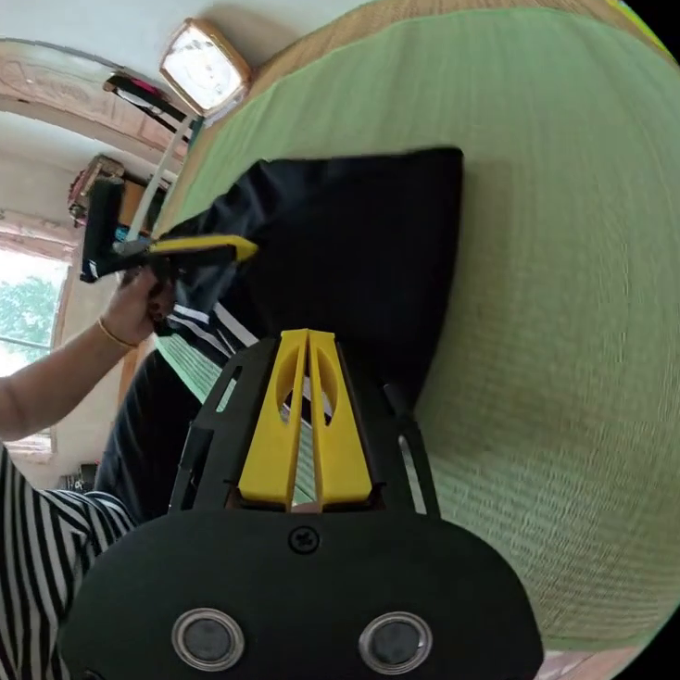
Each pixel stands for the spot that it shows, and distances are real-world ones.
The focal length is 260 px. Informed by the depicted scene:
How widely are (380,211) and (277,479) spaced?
17.0 cm

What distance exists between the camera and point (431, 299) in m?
0.14

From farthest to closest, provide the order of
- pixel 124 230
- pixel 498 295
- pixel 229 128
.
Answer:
pixel 124 230
pixel 229 128
pixel 498 295

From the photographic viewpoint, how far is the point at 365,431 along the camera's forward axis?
0.08m

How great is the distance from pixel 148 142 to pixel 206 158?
120.9cm

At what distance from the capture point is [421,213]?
0.15 m

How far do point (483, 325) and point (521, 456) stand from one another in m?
0.07

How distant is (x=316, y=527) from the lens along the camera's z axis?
46 millimetres

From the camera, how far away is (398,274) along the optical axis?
153mm

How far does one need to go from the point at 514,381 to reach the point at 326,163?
0.23m

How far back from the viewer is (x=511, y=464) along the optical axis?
11.1 centimetres

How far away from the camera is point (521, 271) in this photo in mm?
123

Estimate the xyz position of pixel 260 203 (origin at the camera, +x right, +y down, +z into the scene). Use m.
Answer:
(-0.084, -0.152, 0.254)

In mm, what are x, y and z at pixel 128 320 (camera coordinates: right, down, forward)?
(-230, -22, 223)

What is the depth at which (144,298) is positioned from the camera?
22.2cm

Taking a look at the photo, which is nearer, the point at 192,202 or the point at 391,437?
the point at 391,437

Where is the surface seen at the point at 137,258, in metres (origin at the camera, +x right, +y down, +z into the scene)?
(-0.193, -0.081, 0.193)

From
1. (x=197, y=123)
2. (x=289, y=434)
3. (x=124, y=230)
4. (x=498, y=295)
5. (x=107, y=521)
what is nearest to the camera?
(x=289, y=434)

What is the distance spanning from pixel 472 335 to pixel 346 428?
97mm

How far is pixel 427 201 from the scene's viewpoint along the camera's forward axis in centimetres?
15.0

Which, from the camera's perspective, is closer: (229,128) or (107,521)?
(107,521)

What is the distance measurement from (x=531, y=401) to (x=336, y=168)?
0.741 feet

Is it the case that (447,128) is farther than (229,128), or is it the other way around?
(229,128)
